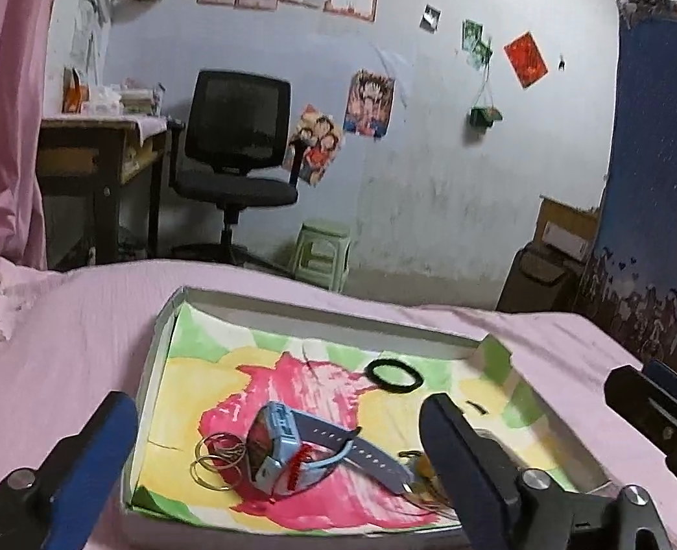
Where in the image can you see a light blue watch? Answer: (285, 445)
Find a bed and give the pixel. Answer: (45, 370)
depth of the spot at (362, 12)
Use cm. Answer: 178.8 centimetres
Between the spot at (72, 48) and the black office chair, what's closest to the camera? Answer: the spot at (72, 48)
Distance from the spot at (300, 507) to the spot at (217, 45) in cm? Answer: 198.5 centimetres
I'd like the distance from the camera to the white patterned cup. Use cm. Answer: I can't tell, because I don't see any white patterned cup.
